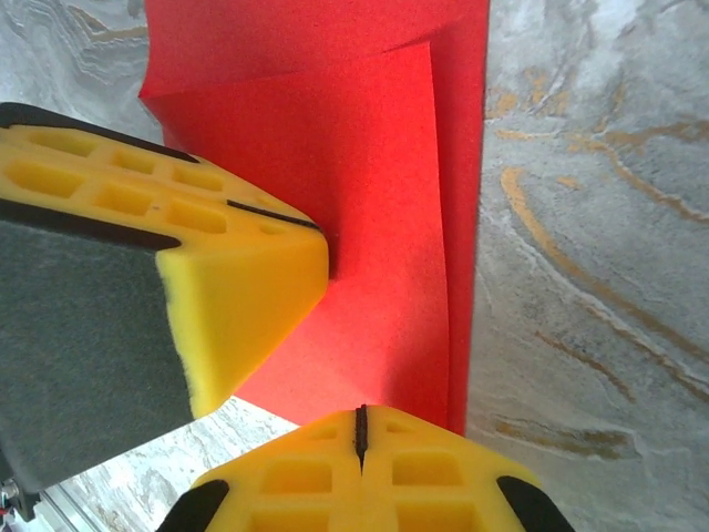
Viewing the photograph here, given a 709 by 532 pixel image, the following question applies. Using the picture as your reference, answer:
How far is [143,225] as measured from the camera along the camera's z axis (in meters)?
0.067

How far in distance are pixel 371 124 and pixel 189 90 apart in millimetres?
55

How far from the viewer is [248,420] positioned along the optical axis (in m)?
0.137

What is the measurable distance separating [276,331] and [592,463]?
64 mm

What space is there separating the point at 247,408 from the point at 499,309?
0.090 metres

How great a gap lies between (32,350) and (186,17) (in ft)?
0.281

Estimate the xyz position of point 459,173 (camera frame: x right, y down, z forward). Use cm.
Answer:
(1.9, -1.7, 7.8)

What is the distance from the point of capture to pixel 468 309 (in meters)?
0.084

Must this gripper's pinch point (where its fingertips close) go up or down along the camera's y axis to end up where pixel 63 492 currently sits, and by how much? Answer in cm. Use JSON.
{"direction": "down", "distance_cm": 11.5}

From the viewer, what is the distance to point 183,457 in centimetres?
17.0

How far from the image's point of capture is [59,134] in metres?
0.085

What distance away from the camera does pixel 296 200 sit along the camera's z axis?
0.099 metres

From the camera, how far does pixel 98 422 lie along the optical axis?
74 mm

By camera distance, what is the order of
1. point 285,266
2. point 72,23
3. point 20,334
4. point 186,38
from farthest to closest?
point 72,23 > point 186,38 > point 285,266 > point 20,334

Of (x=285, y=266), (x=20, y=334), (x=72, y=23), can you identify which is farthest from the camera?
(x=72, y=23)

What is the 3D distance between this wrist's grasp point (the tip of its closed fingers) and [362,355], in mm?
17

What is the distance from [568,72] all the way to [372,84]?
3.4 centimetres

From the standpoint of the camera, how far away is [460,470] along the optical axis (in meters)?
0.066

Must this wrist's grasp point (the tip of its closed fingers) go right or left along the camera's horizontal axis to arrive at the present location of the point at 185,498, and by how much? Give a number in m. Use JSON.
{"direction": "left", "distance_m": 0.025}

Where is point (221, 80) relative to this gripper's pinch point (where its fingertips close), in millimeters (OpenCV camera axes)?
(-34, -80, 10)

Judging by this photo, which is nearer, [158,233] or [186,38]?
[158,233]

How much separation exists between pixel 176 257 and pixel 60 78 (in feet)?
0.439

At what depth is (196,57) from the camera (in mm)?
107

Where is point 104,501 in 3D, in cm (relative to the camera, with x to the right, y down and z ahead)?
(-14.0, 13.1, 23.9)

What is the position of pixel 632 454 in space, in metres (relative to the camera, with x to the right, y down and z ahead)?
(0.047, 0.032, 0.074)

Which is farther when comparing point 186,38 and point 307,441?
point 186,38
